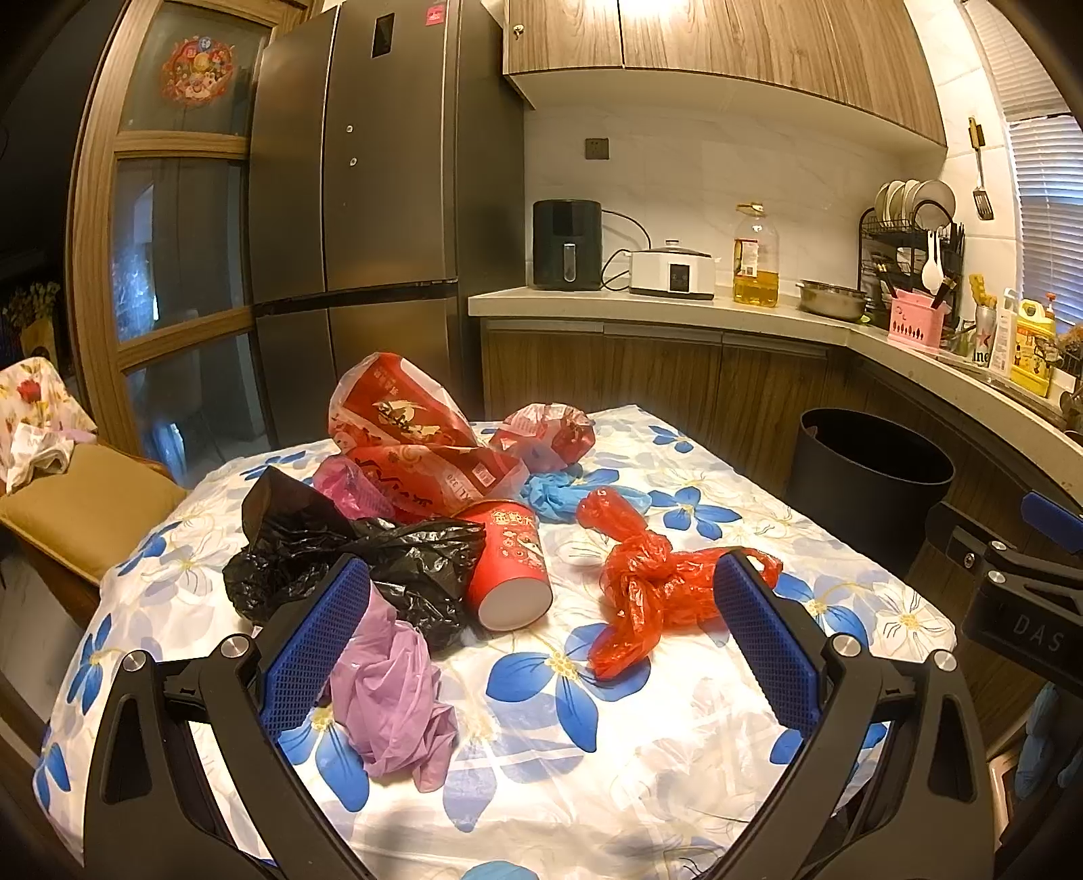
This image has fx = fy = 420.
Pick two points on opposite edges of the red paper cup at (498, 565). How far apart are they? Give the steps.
Real size ~ 4.6 cm
Endpoints: (474, 571), (542, 556)
Apparent size = sqrt((542 - 474)**2 + (571 - 556)**2) = 70 px
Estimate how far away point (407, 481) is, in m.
0.30
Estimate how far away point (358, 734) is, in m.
0.15
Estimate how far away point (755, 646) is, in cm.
8.1
